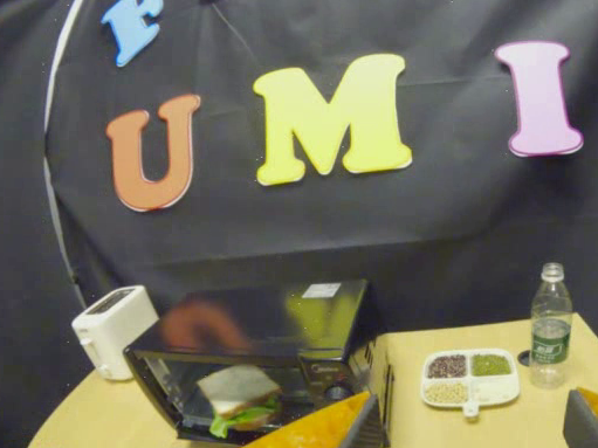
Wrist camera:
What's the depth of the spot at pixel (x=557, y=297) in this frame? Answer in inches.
~16.0 inches

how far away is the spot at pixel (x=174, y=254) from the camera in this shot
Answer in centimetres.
~99.6 centimetres

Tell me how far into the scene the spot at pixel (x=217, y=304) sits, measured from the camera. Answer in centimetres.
~60.7 centimetres

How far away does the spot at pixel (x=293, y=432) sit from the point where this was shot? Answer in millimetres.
~111 millimetres

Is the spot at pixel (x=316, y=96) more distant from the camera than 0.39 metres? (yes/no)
yes

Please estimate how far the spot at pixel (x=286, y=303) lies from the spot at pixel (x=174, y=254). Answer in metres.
~0.557 metres

